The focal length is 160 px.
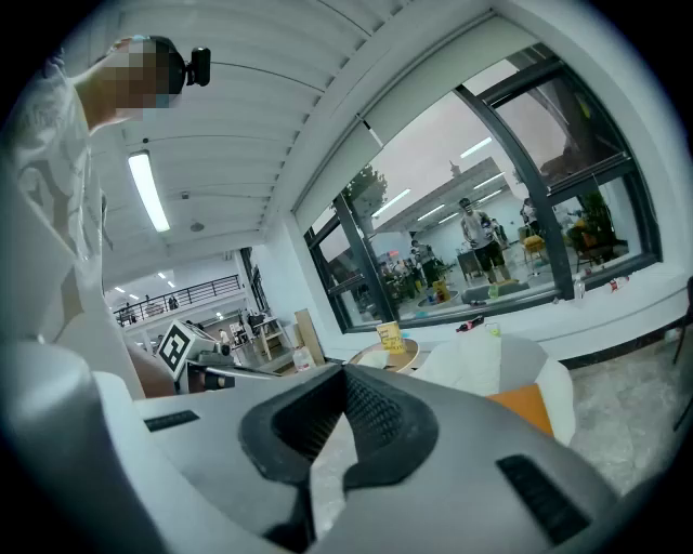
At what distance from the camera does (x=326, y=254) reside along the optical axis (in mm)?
2299

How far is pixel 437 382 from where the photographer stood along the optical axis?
0.743m

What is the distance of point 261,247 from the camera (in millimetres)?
3187

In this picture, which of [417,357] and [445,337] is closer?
[417,357]

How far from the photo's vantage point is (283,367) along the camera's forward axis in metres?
2.479

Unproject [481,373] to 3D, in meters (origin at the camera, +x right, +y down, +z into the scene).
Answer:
(0.710, 0.483, 0.648)

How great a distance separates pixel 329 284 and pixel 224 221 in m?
1.976

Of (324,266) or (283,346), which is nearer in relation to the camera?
(324,266)

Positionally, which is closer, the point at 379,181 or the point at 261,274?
the point at 379,181

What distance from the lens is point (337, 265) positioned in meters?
2.221

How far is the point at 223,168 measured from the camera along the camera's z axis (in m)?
1.384

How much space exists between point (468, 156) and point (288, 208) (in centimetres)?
233.3

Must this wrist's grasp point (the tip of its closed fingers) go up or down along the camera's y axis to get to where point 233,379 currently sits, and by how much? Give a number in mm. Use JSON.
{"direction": "down", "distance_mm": 70}

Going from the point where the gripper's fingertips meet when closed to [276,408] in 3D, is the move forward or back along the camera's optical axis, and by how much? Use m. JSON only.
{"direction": "back", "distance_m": 0.053}

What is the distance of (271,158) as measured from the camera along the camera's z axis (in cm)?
160.7

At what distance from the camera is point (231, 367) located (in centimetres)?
20.1

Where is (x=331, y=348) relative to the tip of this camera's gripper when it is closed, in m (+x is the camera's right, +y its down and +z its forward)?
(-0.201, 0.904, 2.140)

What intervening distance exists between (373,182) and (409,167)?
450mm

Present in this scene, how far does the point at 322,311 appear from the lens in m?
2.294

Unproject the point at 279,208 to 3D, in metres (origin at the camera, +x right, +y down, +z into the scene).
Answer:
(-1.015, -1.133, 2.275)

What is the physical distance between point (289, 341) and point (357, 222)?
2418 mm

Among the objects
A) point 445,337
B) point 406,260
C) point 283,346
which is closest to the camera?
point 445,337

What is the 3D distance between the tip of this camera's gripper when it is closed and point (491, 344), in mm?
1004

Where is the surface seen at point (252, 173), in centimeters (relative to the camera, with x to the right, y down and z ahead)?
(-118.4, -137.9, 168.3)

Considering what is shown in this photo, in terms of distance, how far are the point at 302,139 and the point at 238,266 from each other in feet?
18.341

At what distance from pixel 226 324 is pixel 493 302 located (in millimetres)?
7253

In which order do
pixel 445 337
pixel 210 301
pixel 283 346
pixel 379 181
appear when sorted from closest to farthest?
1. pixel 445 337
2. pixel 379 181
3. pixel 283 346
4. pixel 210 301
